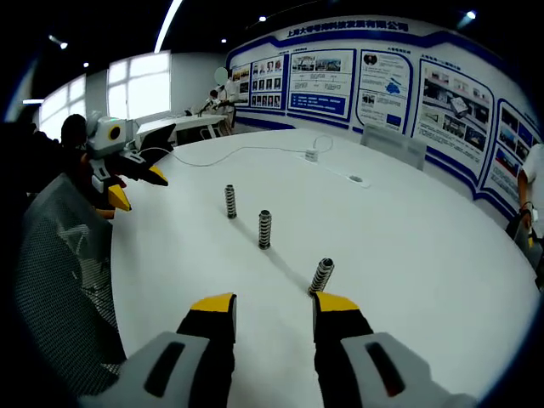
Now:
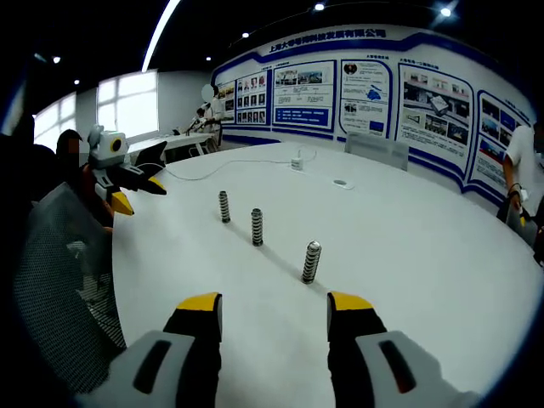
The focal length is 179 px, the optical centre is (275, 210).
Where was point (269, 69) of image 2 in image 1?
[286, 53]
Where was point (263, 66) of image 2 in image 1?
[280, 51]
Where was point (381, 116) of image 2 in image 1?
[399, 111]
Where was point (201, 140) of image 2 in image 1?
[213, 122]
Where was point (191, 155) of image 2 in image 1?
[203, 136]
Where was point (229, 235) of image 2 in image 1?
[234, 232]
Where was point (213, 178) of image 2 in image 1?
[223, 164]
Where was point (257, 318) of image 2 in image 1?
[257, 331]
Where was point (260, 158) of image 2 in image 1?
[273, 145]
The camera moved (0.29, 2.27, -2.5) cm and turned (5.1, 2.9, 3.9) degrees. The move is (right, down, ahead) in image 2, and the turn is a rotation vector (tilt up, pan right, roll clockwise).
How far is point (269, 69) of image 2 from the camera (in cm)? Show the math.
Match in image 1: (286, 53)
Lens distortion: too large to triangulate
Depth by eye: about 238.7 cm
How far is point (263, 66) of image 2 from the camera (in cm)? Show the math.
Match in image 1: (280, 51)
Lens distortion: too large to triangulate
Depth by eye: about 244.8 cm
